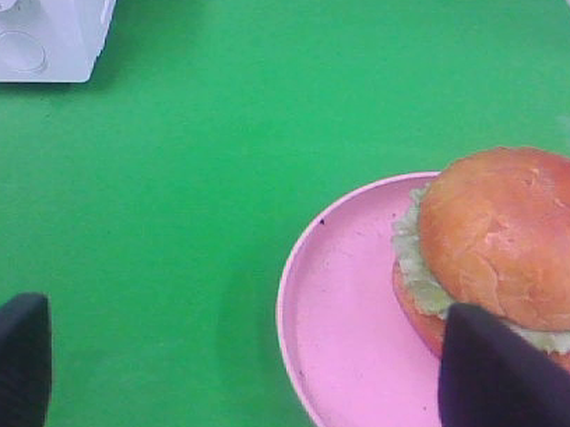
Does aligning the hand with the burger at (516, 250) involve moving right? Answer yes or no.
Yes
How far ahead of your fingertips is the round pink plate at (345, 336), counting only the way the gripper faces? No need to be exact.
22 cm
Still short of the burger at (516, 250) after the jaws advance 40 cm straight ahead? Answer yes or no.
No
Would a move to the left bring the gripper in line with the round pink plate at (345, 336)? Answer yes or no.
No
